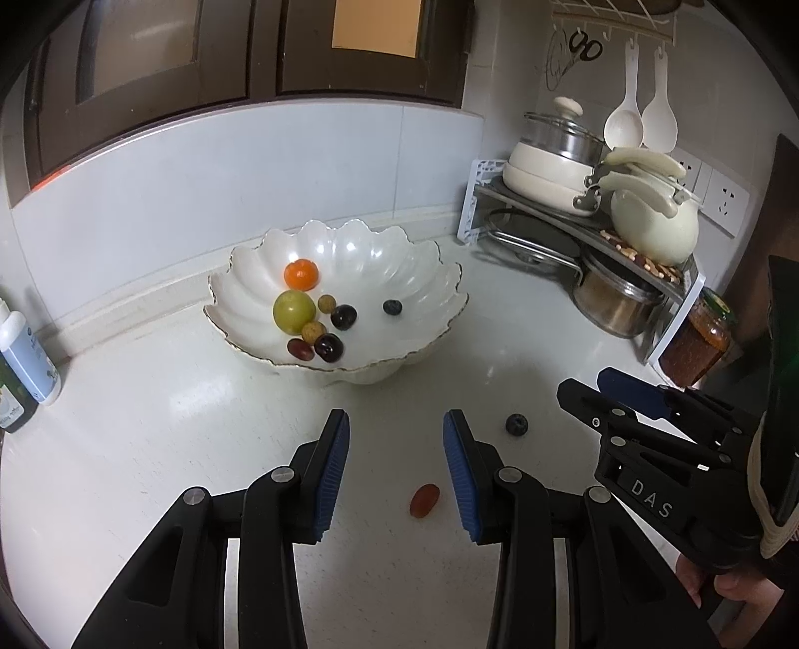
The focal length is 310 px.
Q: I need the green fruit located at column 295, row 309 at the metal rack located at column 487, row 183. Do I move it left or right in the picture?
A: right
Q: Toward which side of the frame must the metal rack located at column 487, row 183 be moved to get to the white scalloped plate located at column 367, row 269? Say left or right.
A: left
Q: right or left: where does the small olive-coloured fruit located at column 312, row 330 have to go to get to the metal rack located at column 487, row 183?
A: right
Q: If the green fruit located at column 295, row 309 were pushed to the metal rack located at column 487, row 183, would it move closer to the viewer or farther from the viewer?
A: farther
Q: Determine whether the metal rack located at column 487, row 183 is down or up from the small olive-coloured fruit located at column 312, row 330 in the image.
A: up
